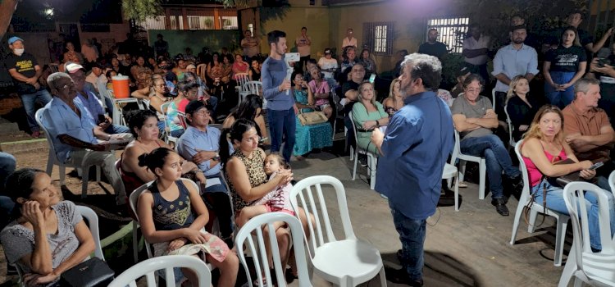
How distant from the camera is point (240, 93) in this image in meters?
9.32

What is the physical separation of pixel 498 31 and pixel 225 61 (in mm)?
7050

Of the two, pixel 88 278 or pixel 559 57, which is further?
pixel 559 57

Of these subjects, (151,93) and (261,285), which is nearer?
(261,285)

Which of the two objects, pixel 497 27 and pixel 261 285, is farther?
pixel 497 27

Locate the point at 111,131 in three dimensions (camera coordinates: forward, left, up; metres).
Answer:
(5.08, 2.56, 0.16)

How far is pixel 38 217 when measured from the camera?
2.12 metres

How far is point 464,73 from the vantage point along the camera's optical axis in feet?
24.7

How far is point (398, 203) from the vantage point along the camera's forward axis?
2.76 meters

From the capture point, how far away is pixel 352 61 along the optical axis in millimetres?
9281

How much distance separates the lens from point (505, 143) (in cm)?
575

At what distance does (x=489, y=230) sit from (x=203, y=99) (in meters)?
4.72

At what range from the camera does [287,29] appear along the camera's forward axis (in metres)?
15.1

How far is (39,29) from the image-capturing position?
15.7m

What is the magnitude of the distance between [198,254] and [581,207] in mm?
2592

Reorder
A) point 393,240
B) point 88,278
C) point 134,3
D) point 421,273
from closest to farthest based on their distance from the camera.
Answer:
point 88,278 < point 421,273 < point 393,240 < point 134,3

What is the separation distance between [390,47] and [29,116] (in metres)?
9.94

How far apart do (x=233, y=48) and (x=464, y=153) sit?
13420mm

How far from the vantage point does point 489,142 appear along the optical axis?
4.43 metres

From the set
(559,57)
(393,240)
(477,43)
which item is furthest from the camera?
(477,43)

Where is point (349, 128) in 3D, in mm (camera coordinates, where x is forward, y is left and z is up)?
(5742, -623, 224)

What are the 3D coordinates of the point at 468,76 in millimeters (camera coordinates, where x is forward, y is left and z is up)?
(4891, -2025, 840)

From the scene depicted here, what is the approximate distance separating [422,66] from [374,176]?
2590 millimetres
